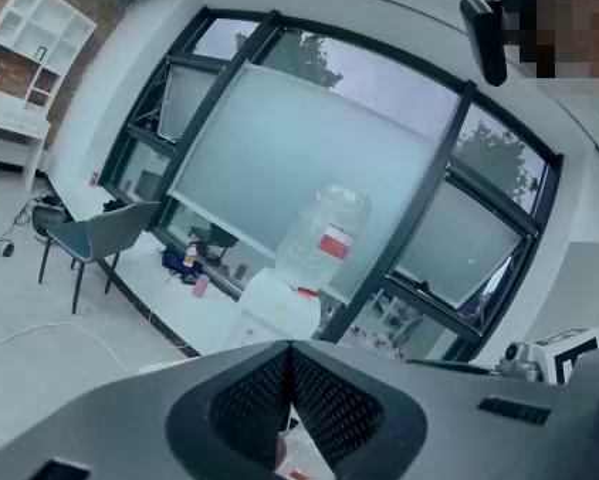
Depth order question: does the dispenser located at column 274, row 301 come after the point at column 196, row 100 going away from the camera?
Answer: No
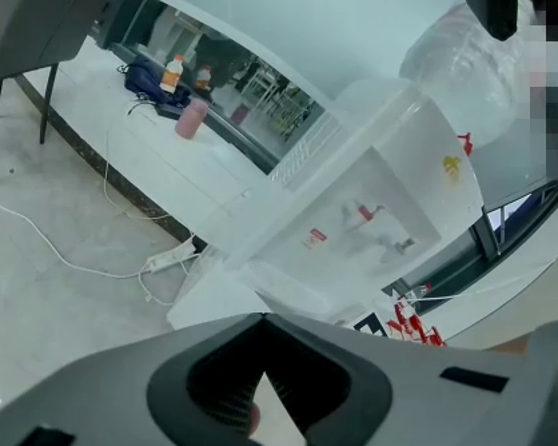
Depth order question: does the point at column 98, row 166 come after the point at column 142, row 59 going away from the camera?
Answer: Yes
